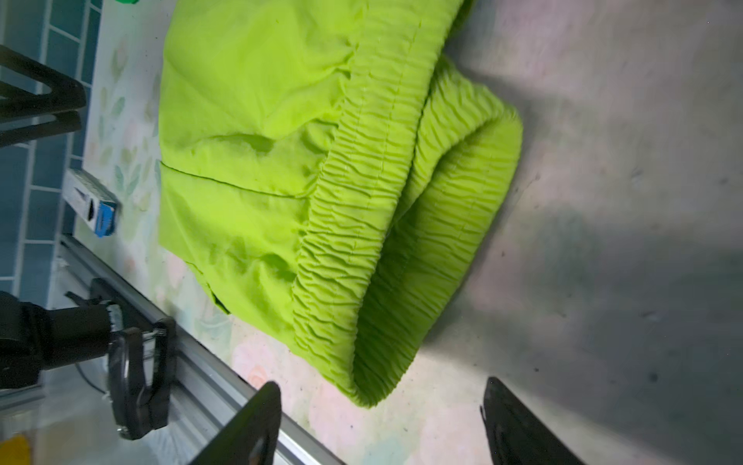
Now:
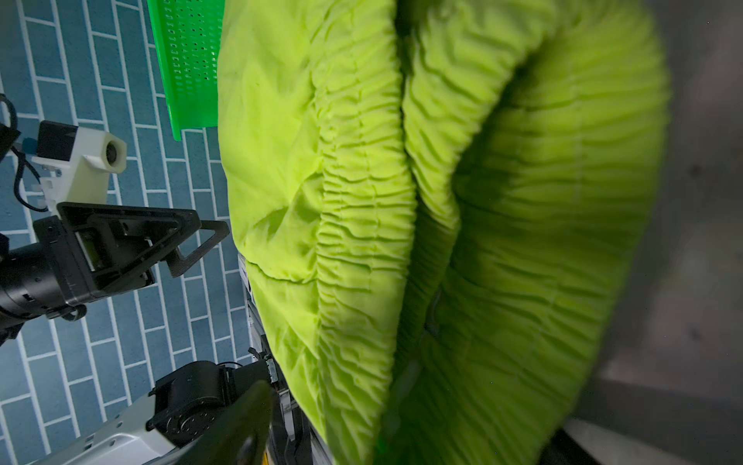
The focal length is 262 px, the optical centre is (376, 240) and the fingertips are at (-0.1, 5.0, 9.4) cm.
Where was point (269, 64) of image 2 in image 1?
[304, 18]
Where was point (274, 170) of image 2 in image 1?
[252, 98]
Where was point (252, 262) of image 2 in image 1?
[195, 174]
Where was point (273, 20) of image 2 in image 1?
out of view
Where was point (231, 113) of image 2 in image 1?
[211, 18]
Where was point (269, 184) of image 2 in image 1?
[236, 107]
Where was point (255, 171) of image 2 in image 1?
[217, 87]
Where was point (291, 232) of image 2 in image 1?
[297, 156]
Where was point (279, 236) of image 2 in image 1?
[281, 156]
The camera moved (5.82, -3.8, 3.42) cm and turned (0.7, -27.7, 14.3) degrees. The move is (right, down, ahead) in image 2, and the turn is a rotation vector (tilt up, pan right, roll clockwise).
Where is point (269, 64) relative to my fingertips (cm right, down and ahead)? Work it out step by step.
Match in image 1: (304, 18)
Lens distortion: small
Corrected for the turn = (304, 18) rotated by (-0.7, 27.7, -14.3) degrees = (383, 44)
Shift in x = 383 − 269 = 114 px
Pixels from centre = 383 − 376 = 7 px
Depth = (focal length × move right − pixels from centre × move ahead) / shift = (262 × 5.82 − 7 × 3.42) / 114 = (1524.84 − 23.94) / 114 = 1500.9 / 114 = 13.2 cm
Right of the camera ≈ -5.4 cm
Down from the camera ≈ -8.3 cm
Offset = (right, down, depth) − fingertips = (-5.4, -8.3, 13.2) − (-0.1, 5.0, 9.4) = (-5.3, -13.3, 3.8) cm
Between the fingers? no
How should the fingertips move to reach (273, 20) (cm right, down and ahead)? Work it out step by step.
Match in image 1: out of view, so can't triangulate
Depth ≈ 13.0 cm
Right of the camera ≈ -5.1 cm
Down from the camera ≈ -10.2 cm
Offset = (right, down, depth) − fingertips = (-5.1, -10.2, 13.0) − (-0.1, 5.0, 9.4) = (-5.0, -15.2, 3.6) cm
Between the fingers? no
